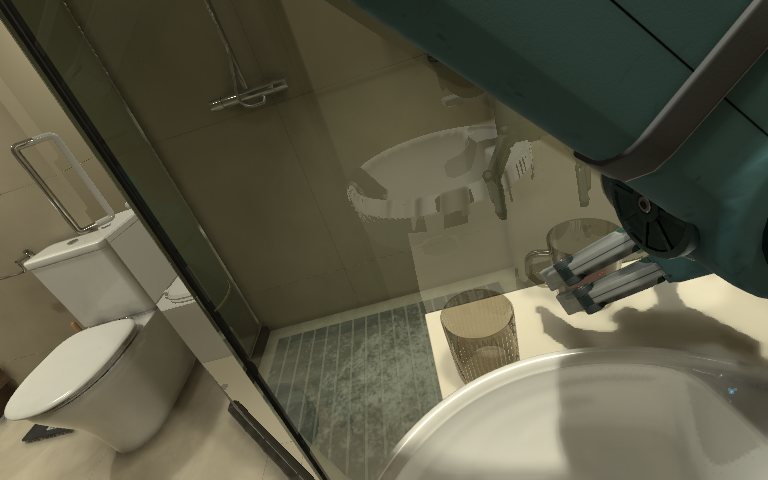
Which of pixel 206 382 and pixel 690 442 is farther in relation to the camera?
pixel 206 382

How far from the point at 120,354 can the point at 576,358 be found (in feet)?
5.457

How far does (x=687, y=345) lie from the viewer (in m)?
0.420

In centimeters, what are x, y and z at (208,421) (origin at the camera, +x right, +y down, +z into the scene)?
(-74.6, 77.2, 160.4)

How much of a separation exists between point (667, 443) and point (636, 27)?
1.285 ft

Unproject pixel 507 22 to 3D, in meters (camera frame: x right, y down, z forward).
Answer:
(0.037, -0.065, 0.113)

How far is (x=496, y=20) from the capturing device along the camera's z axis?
0.368ft

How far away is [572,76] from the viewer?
122 millimetres

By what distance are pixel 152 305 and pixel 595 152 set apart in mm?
1950

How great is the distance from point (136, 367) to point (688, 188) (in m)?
1.876

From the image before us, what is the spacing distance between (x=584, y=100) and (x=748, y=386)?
0.330m

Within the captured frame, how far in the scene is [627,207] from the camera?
0.688 ft

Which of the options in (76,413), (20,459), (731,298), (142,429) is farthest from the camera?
(20,459)

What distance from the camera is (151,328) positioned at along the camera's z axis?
1.653 m

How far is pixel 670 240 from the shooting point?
18.4cm

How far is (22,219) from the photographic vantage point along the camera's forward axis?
1647mm

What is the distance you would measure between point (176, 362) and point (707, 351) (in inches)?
79.49

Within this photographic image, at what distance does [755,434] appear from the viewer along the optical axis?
0.908 feet

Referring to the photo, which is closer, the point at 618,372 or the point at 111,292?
the point at 618,372

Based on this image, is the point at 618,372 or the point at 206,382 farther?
the point at 206,382

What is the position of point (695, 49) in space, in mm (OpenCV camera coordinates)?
(100, -61, 122)

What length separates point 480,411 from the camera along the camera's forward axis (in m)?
0.370

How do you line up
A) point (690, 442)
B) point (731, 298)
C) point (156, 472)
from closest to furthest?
point (690, 442) < point (731, 298) < point (156, 472)
